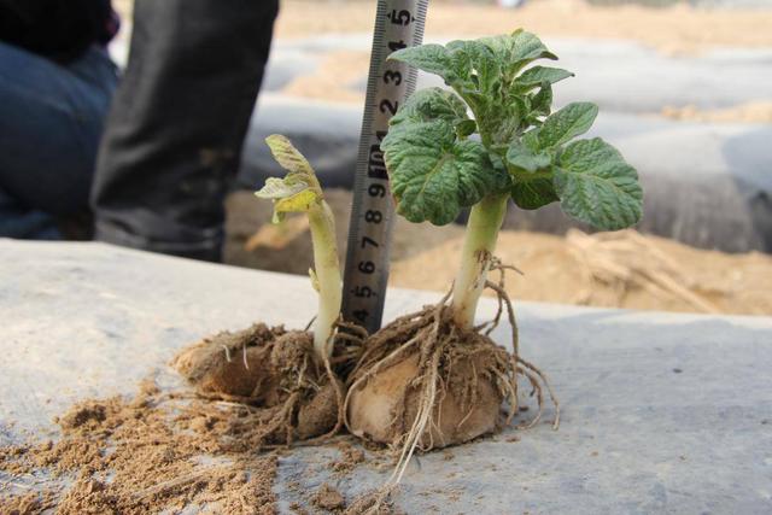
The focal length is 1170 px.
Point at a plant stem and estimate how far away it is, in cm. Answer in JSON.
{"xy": [325, 275], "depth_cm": 44.2}
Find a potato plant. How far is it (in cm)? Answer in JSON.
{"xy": [477, 175], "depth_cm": 39.5}
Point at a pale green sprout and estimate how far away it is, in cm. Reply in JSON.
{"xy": [320, 226], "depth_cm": 43.3}
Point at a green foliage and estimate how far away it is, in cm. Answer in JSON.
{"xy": [502, 139], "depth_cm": 41.6}
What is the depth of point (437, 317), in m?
0.438
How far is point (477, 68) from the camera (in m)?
0.416
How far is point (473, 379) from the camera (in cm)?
43.7
